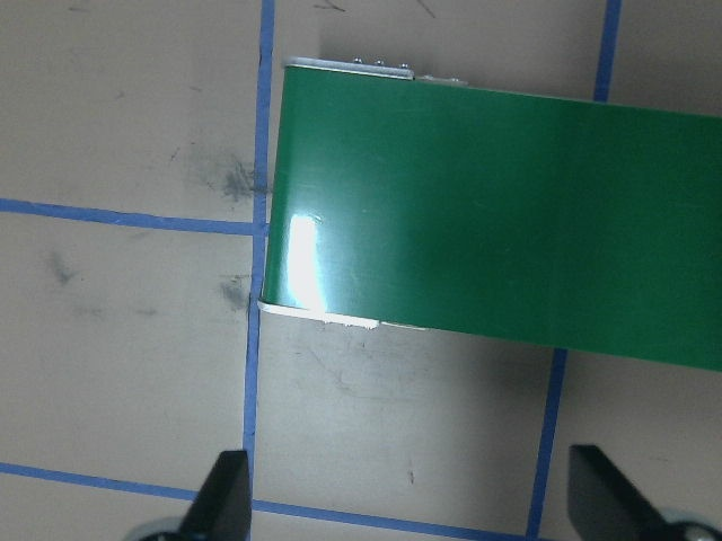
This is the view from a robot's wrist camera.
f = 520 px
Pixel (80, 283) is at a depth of 0.429 m.
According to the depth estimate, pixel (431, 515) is 0.432 m from the camera.
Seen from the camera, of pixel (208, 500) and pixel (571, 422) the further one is pixel (571, 422).
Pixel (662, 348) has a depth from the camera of 0.322 m.
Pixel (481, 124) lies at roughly 0.313 m from the camera.
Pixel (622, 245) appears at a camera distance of 0.317 m.
